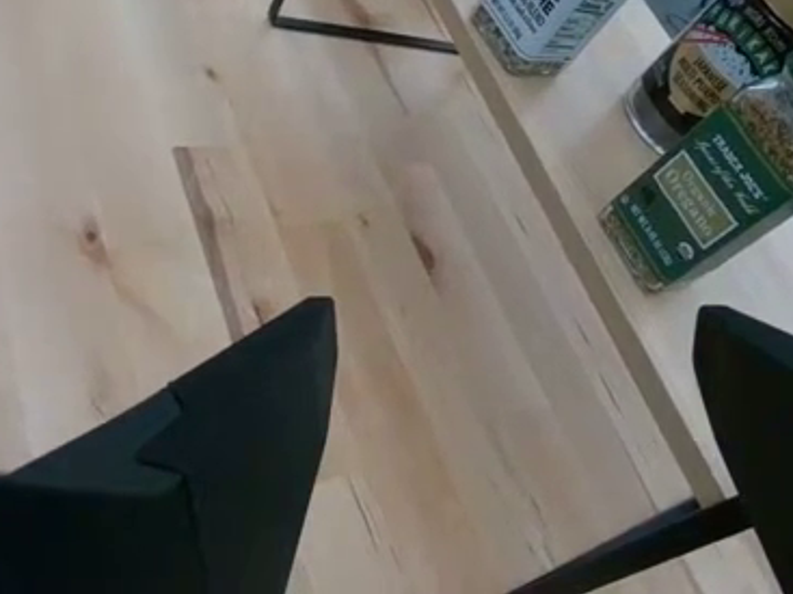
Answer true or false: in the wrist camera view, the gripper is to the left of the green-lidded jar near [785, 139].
True.
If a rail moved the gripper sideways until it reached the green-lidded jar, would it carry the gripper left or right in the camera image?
Right.
